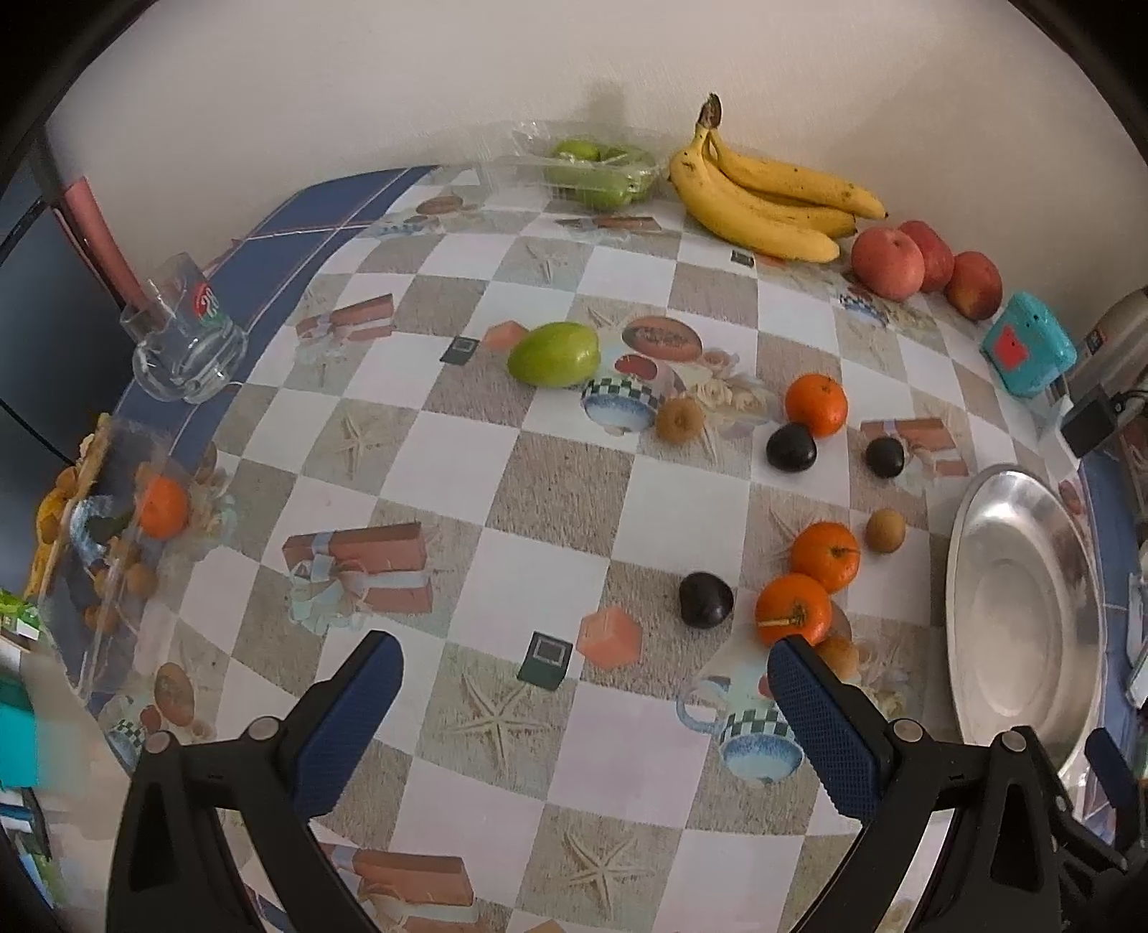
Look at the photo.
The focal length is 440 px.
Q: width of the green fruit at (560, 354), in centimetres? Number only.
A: 5.1
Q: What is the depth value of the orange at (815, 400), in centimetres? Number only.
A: 22.3
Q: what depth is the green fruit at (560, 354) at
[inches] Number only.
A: 9.2
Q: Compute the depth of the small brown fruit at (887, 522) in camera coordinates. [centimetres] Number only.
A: 20.2
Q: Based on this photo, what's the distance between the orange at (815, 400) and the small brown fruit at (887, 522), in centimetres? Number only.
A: 8.1
